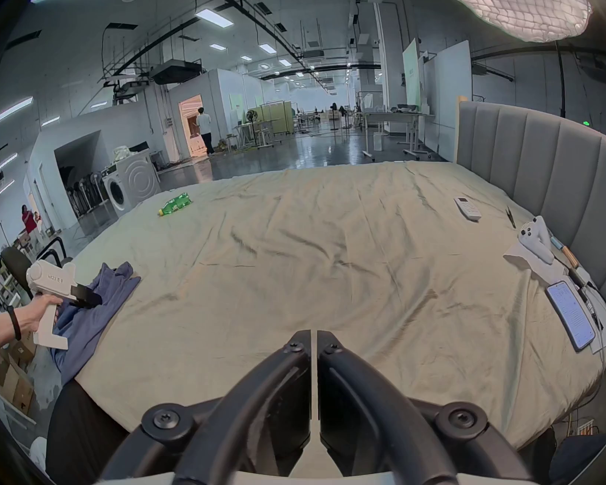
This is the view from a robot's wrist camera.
Prompt: which of the spot at [229, 88] and the spot at [254, 210] does the camera see from farther away
Response: The spot at [229, 88] lies farther out.

Prompt: What depth would a depth sensor at the camera report for the spot at [407, 83]?
Response: About 3.052 meters.

Prompt: Tell me the distance between the camera and the spot at [243, 223].
Response: Looks like 0.608 meters.

Prompt: Tell me how far into the scene the spot at [206, 244] sits, measured from the camera.
Response: The camera is 0.541 meters from the spot at [206, 244].

Prompt: Depth reading at the spot at [200, 173]?
Response: The spot at [200, 173] sits about 4.227 meters away.

Prompt: Estimate depth: the spot at [348, 221].
Response: Close to 0.536 meters.

Prompt: Estimate the real-world distance between the spot at [348, 221] and the spot at [407, 83].
Response: The distance is about 4.451 meters.

Prompt: How far is the spot at [254, 210] from the spot at [229, 88]?
Response: Roughly 7.585 meters.

